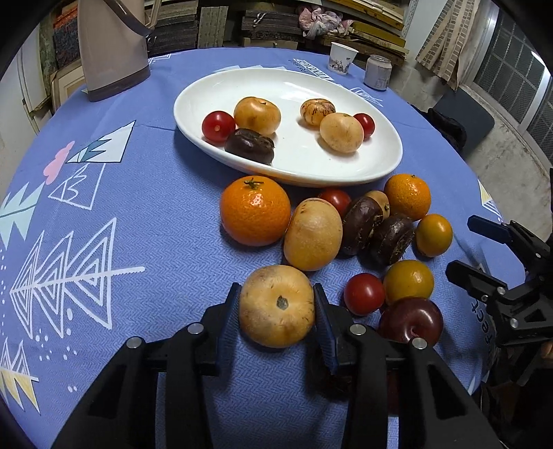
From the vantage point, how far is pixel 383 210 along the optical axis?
0.495 ft

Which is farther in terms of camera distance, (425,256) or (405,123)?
(405,123)

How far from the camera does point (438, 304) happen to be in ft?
0.458

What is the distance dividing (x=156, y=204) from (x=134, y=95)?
0.950ft

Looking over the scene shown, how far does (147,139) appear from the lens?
18.7cm

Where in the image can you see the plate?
[387, 162]

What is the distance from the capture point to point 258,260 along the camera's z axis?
13.9 cm

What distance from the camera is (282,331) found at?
9.6 centimetres

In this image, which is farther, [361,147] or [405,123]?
[405,123]

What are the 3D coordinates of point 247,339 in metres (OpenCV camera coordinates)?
(-0.017, 0.061, 0.113)

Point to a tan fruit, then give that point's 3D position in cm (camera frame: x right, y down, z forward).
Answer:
(277, 306), at (0.0, 3.4, 9.9)

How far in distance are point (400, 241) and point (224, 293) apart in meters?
0.118

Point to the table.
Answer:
(145, 214)

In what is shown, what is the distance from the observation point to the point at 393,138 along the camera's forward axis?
8.10 inches

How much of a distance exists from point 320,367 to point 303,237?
7.9 cm

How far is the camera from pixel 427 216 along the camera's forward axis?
15.2cm

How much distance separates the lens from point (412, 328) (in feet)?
0.279

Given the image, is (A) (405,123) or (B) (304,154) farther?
(A) (405,123)

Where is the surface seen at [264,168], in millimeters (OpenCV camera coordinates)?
(-8, -43, 132)

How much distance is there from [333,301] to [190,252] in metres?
0.100
